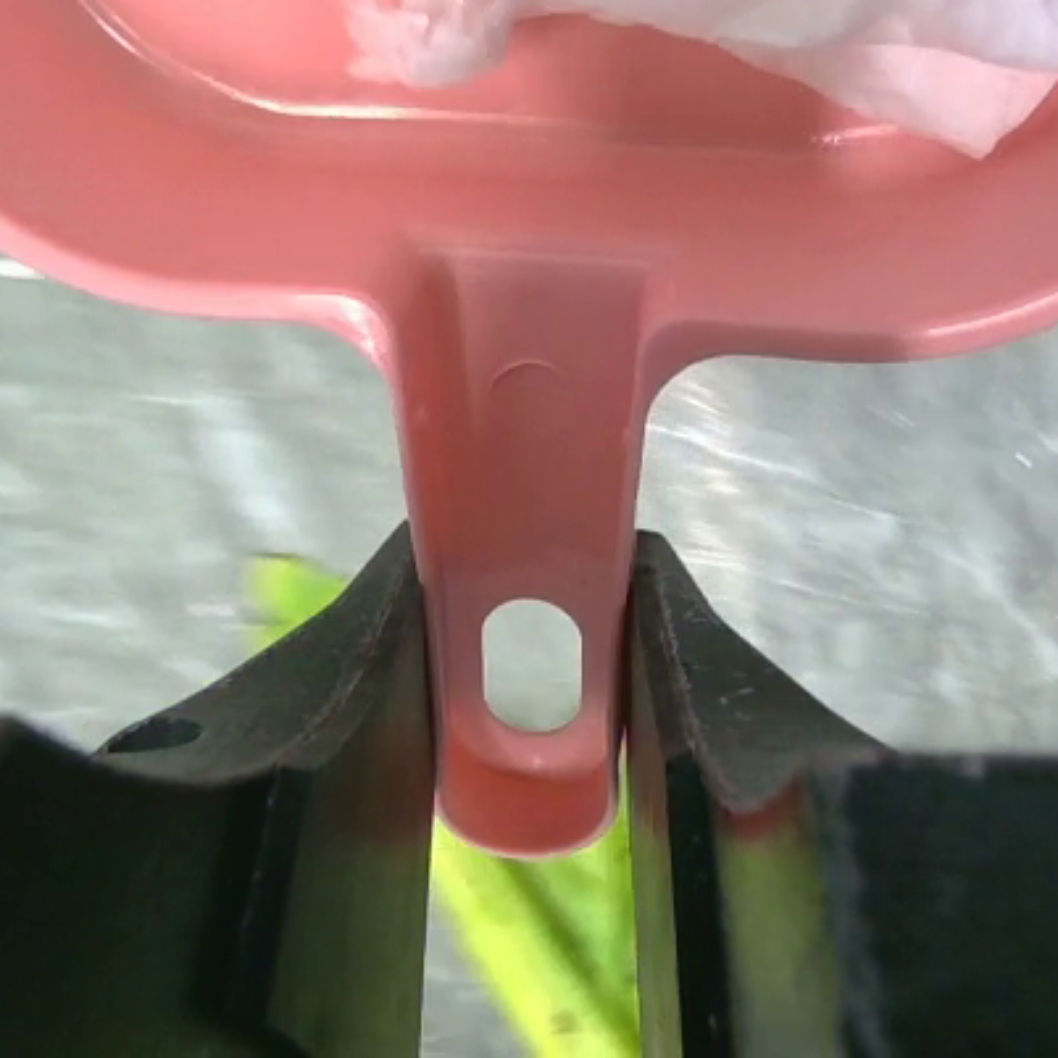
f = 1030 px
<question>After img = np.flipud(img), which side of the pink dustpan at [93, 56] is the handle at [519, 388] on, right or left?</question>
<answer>Right</answer>
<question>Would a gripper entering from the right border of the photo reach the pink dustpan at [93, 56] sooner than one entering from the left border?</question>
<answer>No</answer>
